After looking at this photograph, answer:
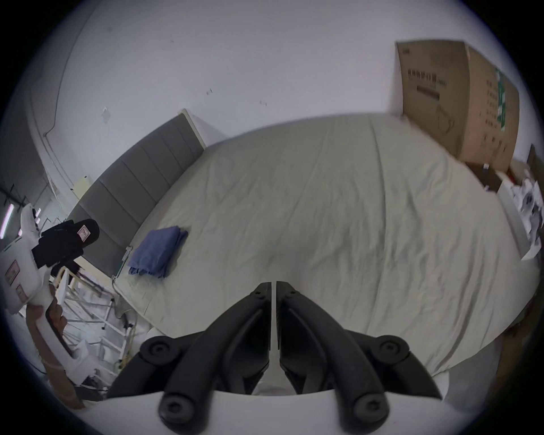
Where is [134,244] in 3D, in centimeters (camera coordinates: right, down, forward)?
(-65.3, 12.6, 57.5)

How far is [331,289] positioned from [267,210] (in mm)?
258

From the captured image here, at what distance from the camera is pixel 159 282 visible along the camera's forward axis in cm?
37.4

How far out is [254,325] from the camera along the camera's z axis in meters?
0.064

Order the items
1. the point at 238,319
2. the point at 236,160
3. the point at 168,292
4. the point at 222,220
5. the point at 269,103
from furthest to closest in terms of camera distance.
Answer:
the point at 269,103 → the point at 236,160 → the point at 222,220 → the point at 168,292 → the point at 238,319

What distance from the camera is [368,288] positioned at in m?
0.230

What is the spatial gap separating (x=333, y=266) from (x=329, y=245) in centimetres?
4.6

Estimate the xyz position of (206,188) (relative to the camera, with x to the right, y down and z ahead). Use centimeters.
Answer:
(-27.5, -12.4, 64.0)

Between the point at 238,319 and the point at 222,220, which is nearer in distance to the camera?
the point at 238,319

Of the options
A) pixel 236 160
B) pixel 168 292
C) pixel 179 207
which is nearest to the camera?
pixel 168 292

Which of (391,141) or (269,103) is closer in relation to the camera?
(391,141)

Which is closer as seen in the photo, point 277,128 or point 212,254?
point 212,254

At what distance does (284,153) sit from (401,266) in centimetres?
56.3

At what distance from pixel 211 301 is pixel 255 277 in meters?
0.115

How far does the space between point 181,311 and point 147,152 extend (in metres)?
0.883

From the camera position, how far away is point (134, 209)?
0.641 m

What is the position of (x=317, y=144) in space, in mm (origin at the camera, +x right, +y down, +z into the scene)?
(187, -301, 602)

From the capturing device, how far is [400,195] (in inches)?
12.65

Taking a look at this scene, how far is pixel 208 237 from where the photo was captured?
43.5 centimetres

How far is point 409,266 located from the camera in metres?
0.221

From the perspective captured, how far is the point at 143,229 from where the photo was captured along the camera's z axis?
2.062ft

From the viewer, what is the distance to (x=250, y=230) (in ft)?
1.328

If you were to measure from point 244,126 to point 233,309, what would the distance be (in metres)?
1.204
